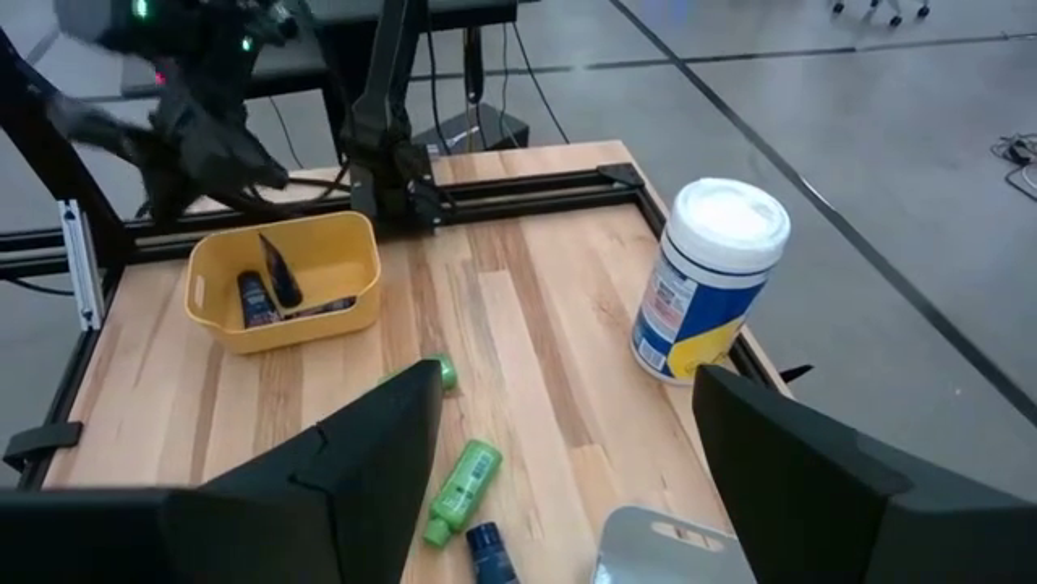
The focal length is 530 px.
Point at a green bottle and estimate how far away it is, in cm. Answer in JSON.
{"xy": [462, 492], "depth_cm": 48.3}
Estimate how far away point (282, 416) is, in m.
0.56
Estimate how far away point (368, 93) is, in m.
0.65
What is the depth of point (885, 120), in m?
3.06
